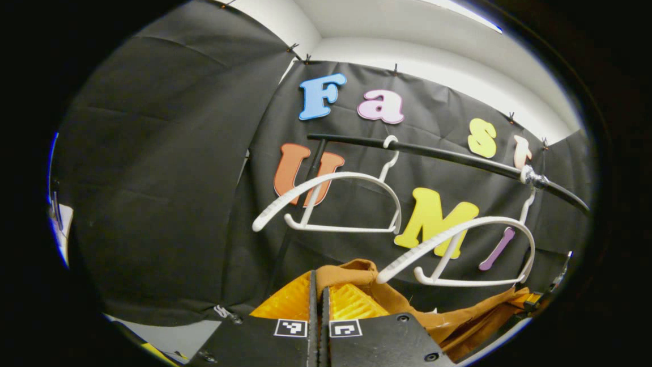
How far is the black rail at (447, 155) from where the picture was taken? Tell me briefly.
I'd say 205 mm.
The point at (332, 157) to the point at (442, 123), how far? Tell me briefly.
About 536 mm apart.
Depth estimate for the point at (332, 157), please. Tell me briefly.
Approximately 734 mm.
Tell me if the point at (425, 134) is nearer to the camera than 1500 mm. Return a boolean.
true
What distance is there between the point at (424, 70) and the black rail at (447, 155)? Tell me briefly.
I'd say 942 mm.
